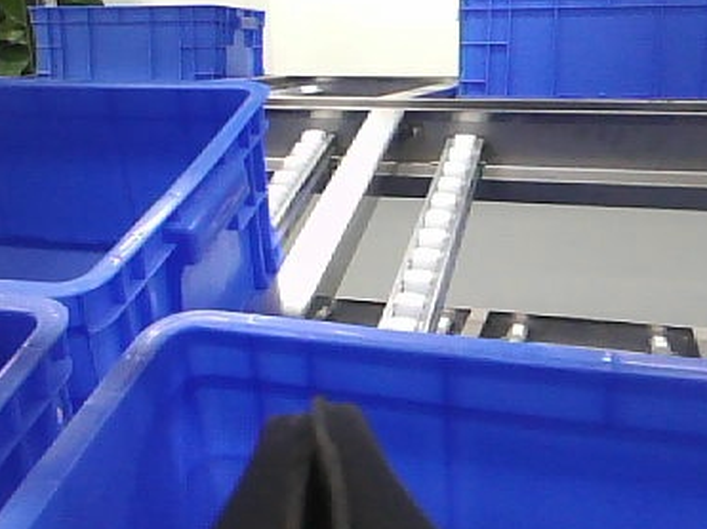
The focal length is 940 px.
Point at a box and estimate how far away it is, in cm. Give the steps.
Position in the image: (82, 42)
Edges: (37, 43), (262, 43)
Size in the image = 262 - 37 = 225 px
Physical size ≈ 47.0 cm
Distance from the camera = focal length * physical size / size in the image = 940 * 47.0 / 225 = 196.4 cm
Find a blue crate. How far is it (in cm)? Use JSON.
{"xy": [633, 39], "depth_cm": 135.5}
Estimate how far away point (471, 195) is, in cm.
97.5
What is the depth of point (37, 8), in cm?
189.0
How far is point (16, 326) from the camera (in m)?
0.483
